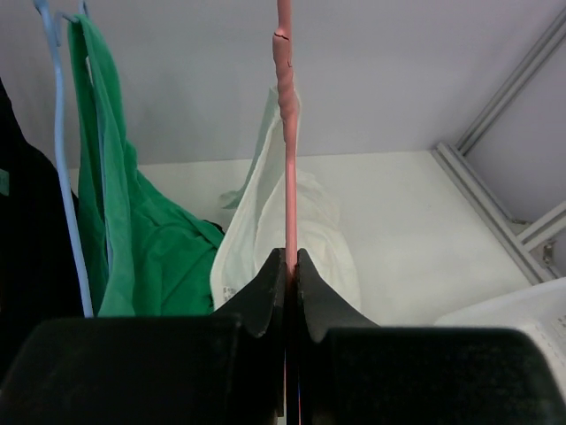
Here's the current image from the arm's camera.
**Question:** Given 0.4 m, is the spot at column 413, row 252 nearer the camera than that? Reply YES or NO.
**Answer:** NO

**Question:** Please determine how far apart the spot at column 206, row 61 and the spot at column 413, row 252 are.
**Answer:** 509 mm

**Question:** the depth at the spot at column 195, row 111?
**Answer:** 602 mm

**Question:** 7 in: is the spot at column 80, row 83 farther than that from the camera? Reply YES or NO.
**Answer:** YES

